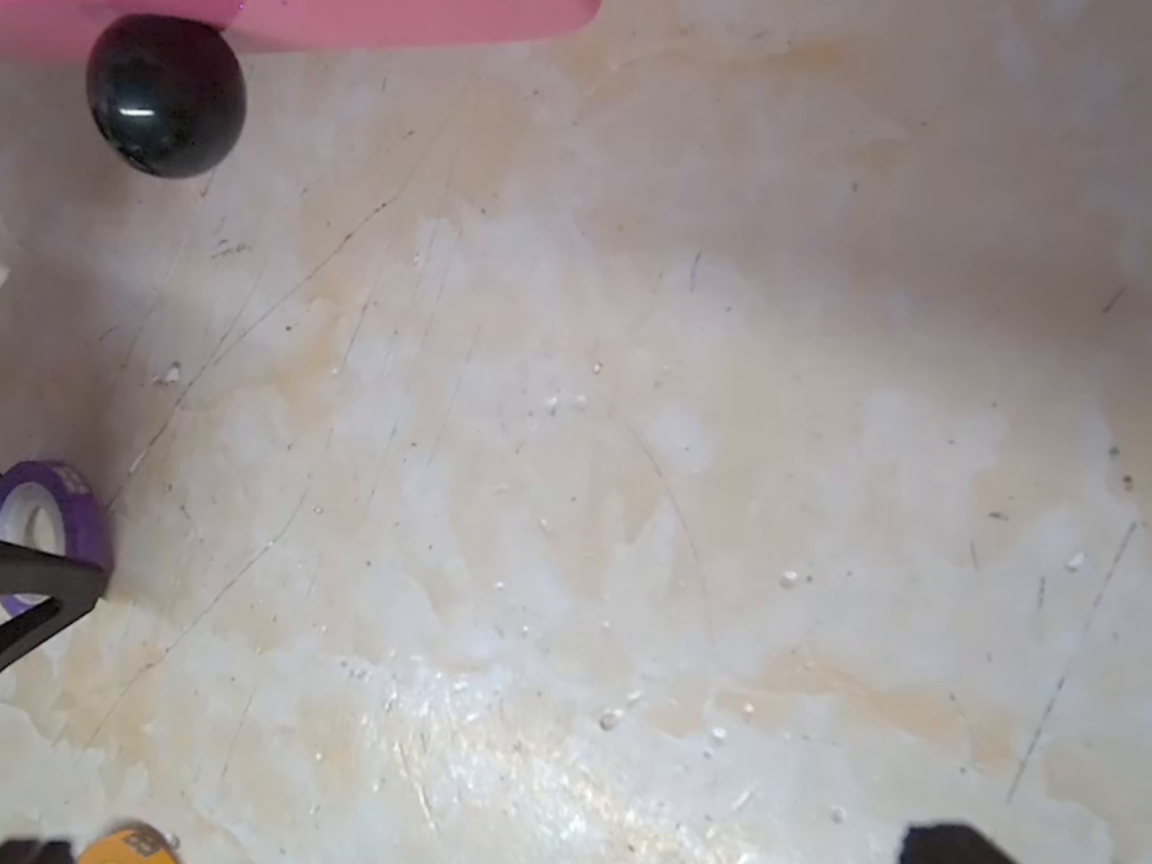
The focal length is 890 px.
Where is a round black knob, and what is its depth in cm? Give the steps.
Position in the image: (162, 64)
Edge pixels: (88, 96), (245, 96)
Apparent size = 245 - 88 = 157 px
True size ≈ 3.0 cm
Distance from the camera = focal length · true size / apparent size = 890 · 3.0 / 157 = 17.0 cm
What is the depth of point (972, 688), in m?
0.18
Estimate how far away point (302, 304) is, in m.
0.27
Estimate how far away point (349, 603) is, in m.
0.26
